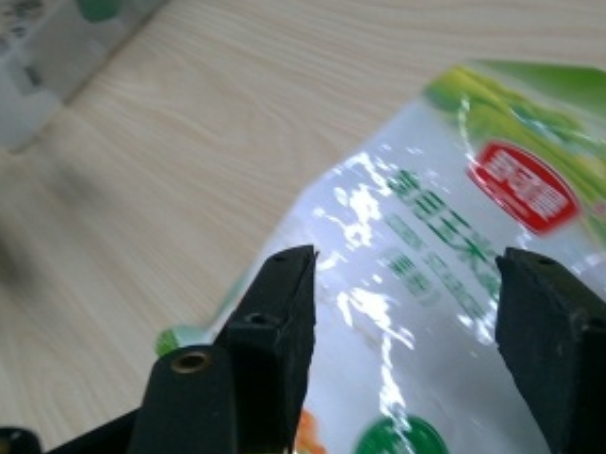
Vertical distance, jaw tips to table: 3 inches.
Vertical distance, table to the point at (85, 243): 0 inches.
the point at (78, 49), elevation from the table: 1 inch.
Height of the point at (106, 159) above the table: 0 inches.
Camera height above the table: 7 inches.
